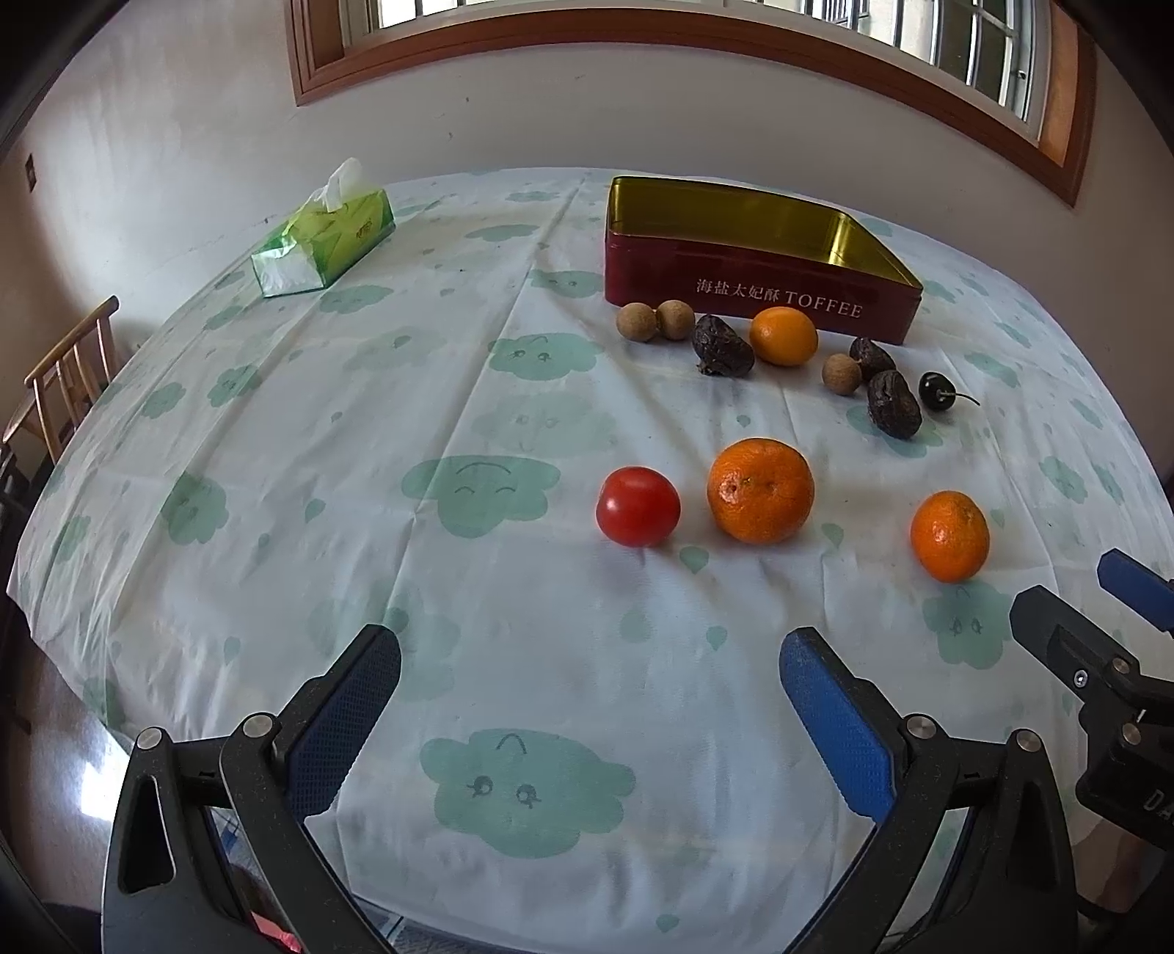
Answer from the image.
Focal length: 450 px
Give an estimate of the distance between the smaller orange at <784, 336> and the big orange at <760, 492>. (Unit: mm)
Approximately 123 millimetres
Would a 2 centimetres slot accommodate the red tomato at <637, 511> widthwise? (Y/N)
N
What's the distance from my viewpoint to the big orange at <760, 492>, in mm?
Approximately 156 millimetres
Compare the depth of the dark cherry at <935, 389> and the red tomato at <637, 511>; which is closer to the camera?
The red tomato
